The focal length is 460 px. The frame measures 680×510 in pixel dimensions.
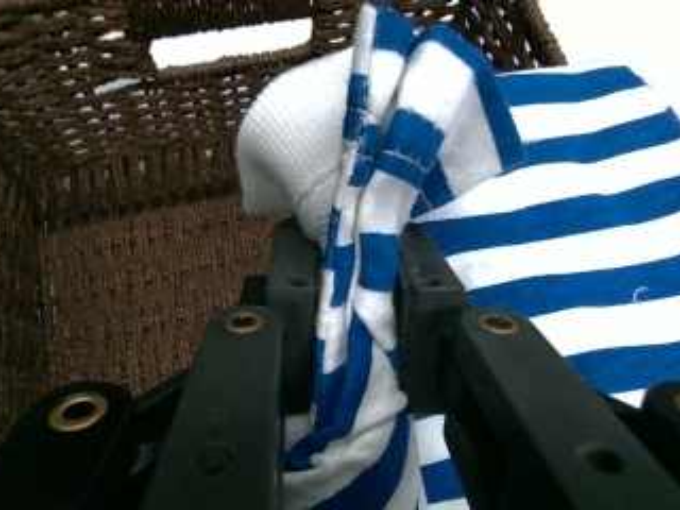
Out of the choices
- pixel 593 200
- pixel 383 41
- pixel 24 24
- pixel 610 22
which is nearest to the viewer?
pixel 383 41

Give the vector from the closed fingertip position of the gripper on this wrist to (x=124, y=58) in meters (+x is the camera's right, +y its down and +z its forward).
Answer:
(-0.105, -0.094, 0.098)

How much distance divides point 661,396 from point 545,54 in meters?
0.179

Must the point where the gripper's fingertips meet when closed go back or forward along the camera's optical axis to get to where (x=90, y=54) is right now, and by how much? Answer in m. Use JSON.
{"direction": "forward", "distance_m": 0.091}

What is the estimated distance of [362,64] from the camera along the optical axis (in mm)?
83

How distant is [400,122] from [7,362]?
8.16 inches

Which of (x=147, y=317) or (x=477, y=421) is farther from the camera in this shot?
(x=147, y=317)

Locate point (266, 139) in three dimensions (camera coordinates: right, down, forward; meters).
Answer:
(-0.015, -0.024, 0.096)

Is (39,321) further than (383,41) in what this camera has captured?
Yes

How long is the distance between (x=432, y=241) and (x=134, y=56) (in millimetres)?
181

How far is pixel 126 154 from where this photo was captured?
27.3 centimetres

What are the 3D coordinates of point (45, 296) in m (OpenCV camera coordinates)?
(-0.163, 0.023, 0.245)

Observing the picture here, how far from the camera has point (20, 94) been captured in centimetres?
21.0

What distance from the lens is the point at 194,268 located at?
0.858ft

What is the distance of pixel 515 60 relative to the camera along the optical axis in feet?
0.714

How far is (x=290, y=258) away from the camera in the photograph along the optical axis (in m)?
0.095

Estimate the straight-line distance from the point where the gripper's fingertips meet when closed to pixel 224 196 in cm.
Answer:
18.6

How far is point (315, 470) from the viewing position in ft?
0.262

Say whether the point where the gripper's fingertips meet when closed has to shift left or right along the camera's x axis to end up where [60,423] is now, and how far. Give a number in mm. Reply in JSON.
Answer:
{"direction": "left", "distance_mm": 39}

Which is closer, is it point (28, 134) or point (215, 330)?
point (215, 330)

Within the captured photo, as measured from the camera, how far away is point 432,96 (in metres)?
0.084

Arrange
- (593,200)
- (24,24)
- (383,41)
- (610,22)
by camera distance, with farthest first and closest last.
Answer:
(610,22) → (24,24) → (593,200) → (383,41)

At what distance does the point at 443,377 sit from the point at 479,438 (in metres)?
0.014

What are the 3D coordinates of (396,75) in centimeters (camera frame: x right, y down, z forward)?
(1.0, -3.3, 8.5)

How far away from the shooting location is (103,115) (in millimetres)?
240

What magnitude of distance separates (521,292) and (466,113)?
0.152ft
